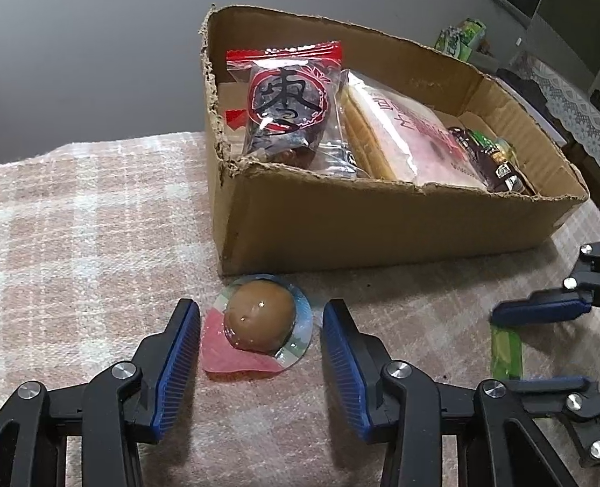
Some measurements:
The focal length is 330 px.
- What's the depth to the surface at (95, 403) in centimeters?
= 5.9
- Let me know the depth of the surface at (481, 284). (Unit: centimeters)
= 17.9
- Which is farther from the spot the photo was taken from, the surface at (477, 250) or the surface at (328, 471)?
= surface at (477, 250)
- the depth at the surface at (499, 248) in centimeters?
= 18.4
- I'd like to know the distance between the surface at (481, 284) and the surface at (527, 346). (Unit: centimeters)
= 5.2
